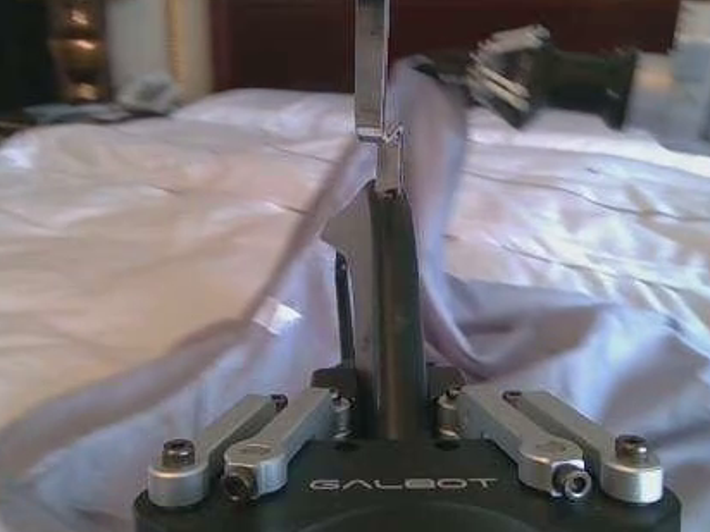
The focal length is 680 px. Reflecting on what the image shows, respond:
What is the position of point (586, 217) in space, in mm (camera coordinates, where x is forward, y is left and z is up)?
(1065, -363, 77)

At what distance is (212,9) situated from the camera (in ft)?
7.86

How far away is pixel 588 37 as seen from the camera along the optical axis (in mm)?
1872

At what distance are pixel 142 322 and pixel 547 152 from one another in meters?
0.89

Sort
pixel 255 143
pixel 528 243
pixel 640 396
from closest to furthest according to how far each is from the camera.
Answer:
pixel 640 396
pixel 528 243
pixel 255 143

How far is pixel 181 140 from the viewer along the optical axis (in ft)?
5.29

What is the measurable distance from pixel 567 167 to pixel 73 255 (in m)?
0.86

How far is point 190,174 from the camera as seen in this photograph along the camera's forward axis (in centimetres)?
137.3

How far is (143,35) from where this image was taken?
2695mm

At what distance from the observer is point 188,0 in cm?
253.8

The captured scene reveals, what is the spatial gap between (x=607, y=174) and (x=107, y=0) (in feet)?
7.60

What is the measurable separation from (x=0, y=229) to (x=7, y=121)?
1.53 m

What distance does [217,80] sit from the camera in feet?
8.19

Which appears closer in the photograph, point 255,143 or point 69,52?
point 255,143

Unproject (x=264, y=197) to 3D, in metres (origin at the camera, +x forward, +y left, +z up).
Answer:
(1.260, 0.169, 0.130)

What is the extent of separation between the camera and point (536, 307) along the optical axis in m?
0.63

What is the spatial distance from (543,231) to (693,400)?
50.8cm

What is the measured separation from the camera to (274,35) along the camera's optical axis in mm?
2347

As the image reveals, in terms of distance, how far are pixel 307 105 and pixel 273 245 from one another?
1.12m

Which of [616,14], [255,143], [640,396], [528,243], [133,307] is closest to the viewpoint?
[640,396]

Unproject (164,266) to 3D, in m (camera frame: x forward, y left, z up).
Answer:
(0.957, 0.269, 0.001)

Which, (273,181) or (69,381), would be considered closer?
(69,381)

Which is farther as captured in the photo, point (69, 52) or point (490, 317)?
point (69, 52)
